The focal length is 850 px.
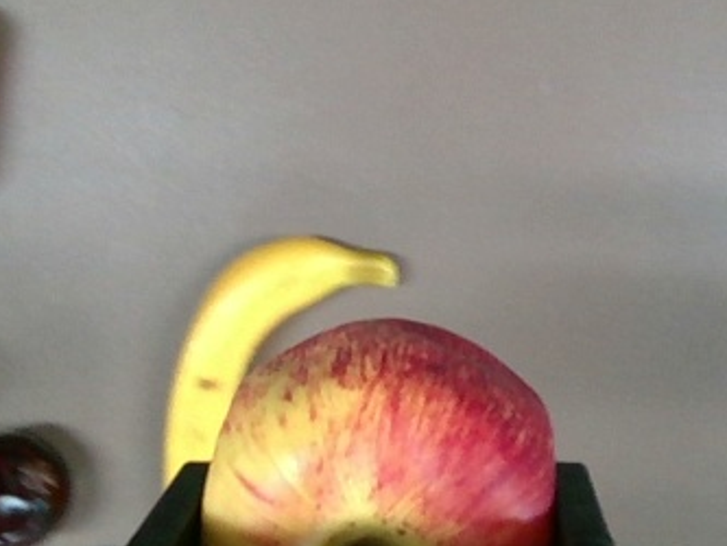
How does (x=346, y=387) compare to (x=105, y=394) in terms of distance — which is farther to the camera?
(x=105, y=394)

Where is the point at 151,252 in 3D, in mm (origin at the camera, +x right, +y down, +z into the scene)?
(-114, -12, 470)

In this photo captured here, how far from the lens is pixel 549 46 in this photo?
1.479ft

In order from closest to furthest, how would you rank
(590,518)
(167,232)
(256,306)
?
(590,518) → (256,306) → (167,232)

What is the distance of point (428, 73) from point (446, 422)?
1.127 feet

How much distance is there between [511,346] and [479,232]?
0.217 ft

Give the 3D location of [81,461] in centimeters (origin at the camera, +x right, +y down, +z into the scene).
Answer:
(-15.2, 10.2, 48.4)

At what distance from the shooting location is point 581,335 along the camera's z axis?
0.469 m

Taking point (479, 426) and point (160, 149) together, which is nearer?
point (479, 426)

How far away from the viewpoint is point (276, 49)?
455mm

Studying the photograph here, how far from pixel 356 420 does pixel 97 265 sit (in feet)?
1.189

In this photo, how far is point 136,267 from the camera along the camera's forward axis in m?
0.471

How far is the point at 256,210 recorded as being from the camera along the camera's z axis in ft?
1.528

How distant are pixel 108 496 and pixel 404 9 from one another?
312 millimetres

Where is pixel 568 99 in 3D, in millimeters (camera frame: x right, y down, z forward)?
(114, -96, 454)

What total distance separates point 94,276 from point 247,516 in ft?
1.174

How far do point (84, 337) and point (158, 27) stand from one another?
172 millimetres

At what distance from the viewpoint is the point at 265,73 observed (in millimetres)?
457

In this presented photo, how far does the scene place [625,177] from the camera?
0.458m

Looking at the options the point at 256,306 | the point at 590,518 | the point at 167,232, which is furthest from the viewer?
the point at 167,232

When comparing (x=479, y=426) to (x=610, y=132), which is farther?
(x=610, y=132)

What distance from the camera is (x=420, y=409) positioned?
140mm

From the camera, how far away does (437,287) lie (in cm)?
46.8
